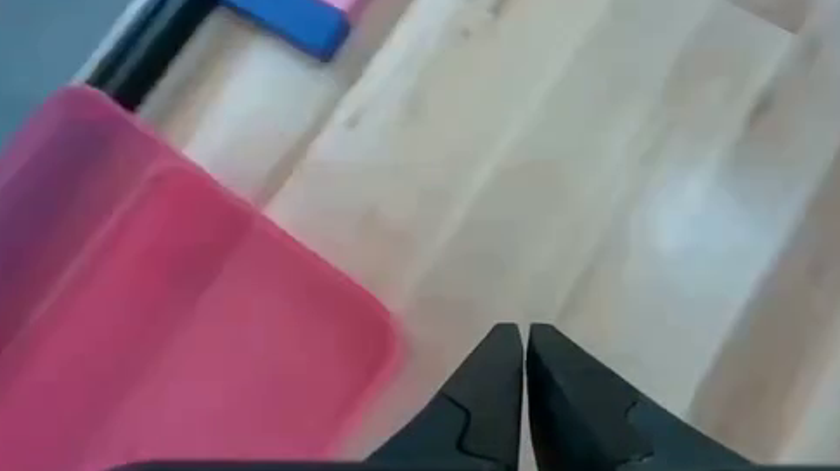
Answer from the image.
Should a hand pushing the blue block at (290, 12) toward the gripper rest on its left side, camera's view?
yes

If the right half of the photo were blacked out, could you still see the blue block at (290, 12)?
yes

